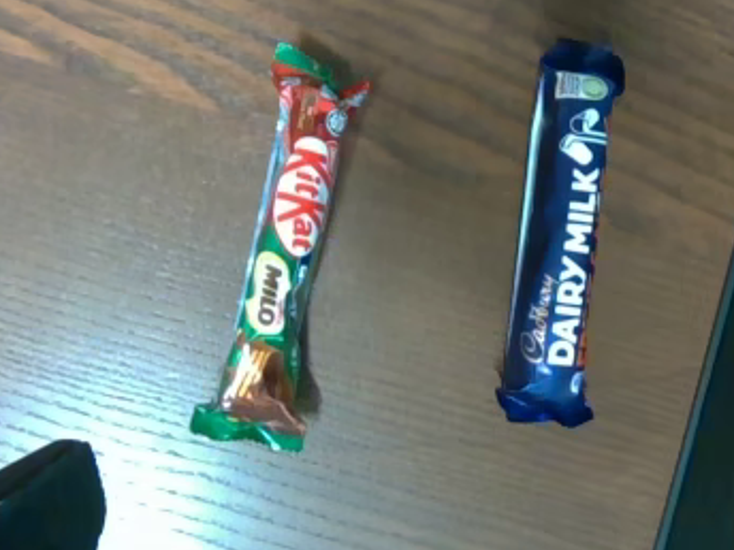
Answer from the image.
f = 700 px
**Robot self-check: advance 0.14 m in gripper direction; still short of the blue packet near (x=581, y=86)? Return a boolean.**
True

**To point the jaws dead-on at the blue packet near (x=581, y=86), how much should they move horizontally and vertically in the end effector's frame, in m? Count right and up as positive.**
(+0.06, +0.01)

